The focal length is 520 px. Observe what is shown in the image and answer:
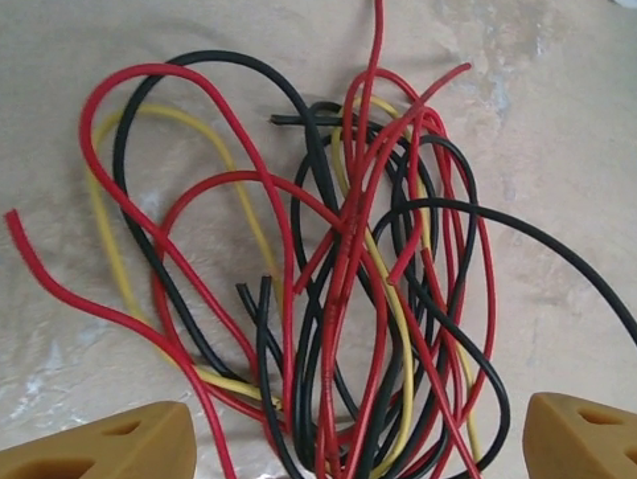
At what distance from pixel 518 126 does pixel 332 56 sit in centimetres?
11.0

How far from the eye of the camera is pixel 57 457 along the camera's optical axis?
75 mm

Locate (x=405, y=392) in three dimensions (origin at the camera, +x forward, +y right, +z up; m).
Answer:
(0.176, 0.030, -0.052)

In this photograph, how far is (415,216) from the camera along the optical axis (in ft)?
0.609

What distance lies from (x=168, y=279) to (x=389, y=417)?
9.8cm

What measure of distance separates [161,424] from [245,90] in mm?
122

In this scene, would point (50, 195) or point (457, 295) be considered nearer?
point (50, 195)

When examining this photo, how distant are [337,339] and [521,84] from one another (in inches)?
6.65

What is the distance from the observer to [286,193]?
0.183 metres

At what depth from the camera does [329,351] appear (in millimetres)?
160

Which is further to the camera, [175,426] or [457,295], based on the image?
[457,295]

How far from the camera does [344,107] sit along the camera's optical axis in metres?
0.185

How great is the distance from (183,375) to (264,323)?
30mm

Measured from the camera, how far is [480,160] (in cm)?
23.5

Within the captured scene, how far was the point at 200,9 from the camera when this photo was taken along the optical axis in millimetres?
168

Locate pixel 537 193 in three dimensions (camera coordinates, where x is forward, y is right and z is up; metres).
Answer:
(0.257, 0.112, 0.023)

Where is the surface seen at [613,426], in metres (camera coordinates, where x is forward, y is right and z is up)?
(0.074, 0.044, -0.028)

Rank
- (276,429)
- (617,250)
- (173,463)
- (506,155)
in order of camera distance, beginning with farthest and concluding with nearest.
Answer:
(617,250)
(506,155)
(276,429)
(173,463)

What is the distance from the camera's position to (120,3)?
15.6 cm

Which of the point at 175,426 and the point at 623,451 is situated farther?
the point at 175,426

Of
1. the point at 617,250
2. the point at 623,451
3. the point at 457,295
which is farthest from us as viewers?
the point at 617,250

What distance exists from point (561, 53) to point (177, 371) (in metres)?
0.246

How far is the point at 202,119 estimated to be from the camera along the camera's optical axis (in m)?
0.169
